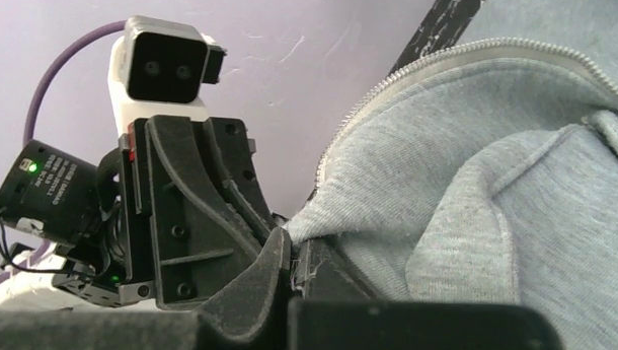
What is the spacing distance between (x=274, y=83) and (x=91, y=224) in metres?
0.492

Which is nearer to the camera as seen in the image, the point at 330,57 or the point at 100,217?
the point at 100,217

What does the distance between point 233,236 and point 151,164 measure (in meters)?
0.067

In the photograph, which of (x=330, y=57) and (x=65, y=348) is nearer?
(x=65, y=348)

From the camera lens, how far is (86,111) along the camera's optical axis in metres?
0.667

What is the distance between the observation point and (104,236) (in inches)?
12.25

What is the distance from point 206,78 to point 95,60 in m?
0.459

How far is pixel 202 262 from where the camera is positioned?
21.6 centimetres

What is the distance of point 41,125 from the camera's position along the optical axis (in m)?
0.659

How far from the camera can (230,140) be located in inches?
9.71

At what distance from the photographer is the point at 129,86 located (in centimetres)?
24.7

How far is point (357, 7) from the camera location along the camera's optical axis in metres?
0.735

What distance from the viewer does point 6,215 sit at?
0.267 metres

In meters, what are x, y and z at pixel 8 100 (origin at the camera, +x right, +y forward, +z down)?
(-0.425, 0.631, -0.104)

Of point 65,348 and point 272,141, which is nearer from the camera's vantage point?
point 65,348

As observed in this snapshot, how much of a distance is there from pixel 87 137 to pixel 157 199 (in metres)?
0.531

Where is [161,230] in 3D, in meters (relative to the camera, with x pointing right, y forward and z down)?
(-0.074, 0.221, 0.028)
